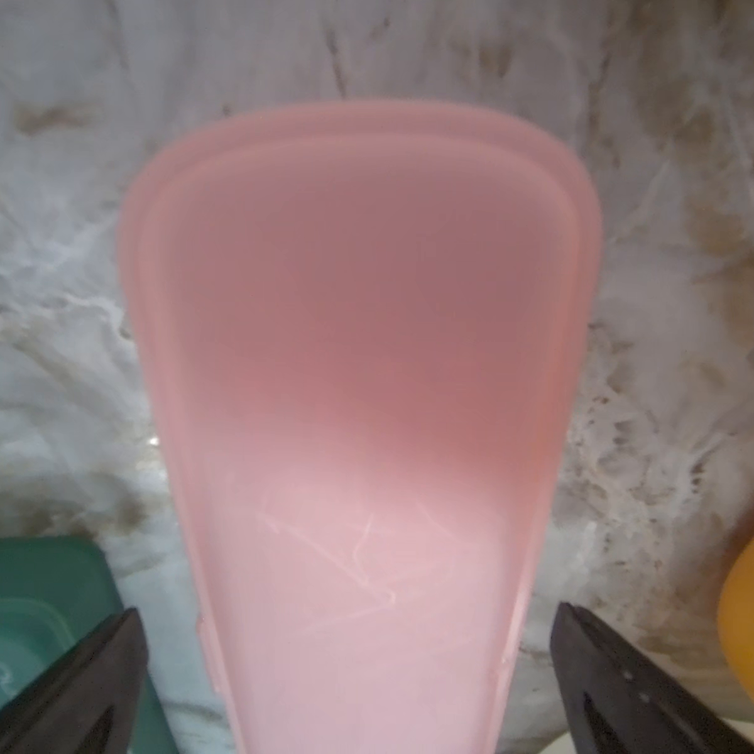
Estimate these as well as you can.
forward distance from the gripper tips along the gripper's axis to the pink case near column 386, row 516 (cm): 1.9
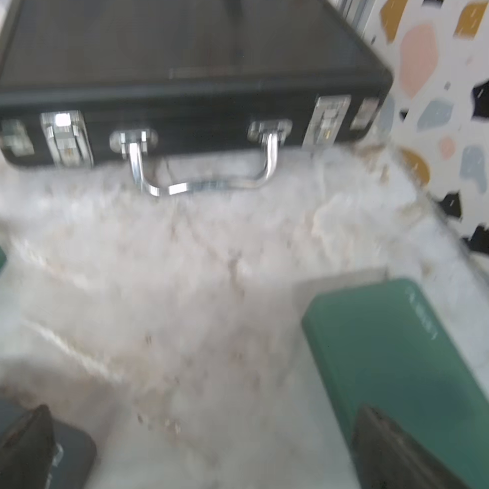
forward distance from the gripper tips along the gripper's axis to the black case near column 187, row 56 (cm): 21.2
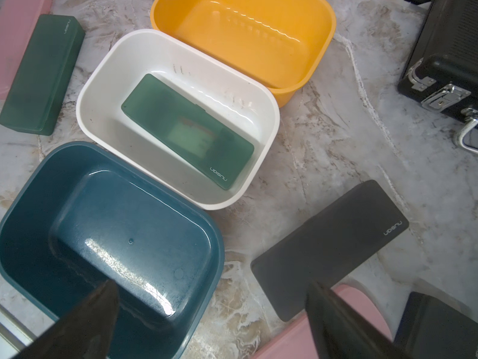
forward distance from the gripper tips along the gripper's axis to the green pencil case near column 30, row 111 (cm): 25.0
